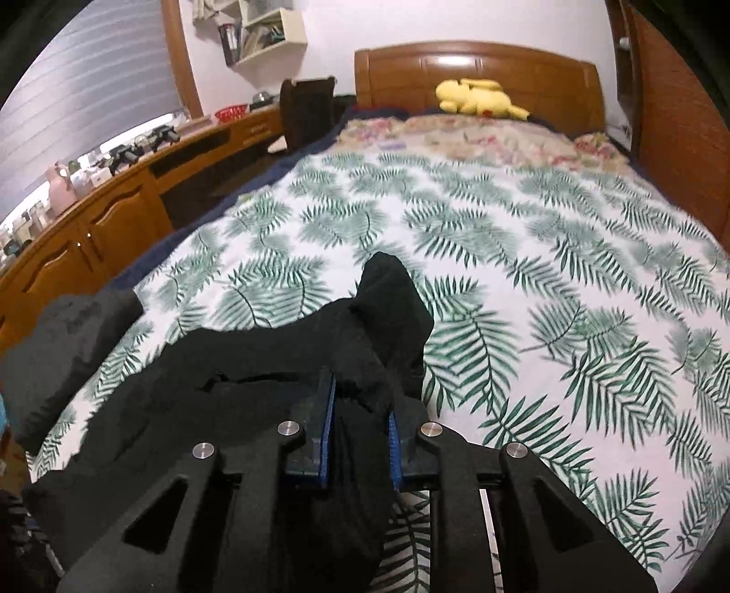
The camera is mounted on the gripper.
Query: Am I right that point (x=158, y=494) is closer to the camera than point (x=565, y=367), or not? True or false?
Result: True
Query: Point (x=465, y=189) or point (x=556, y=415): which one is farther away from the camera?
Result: Probably point (x=465, y=189).
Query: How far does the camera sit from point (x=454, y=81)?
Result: Its depth is about 102.5 centimeters.
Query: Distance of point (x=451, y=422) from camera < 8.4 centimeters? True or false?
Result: False
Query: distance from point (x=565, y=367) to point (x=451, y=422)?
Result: About 12.7 centimeters, straight-line.
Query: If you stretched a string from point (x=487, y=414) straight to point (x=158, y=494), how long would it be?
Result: It comes to 22.3 centimeters.
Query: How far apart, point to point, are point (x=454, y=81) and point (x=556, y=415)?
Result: 150.8 centimeters or so.
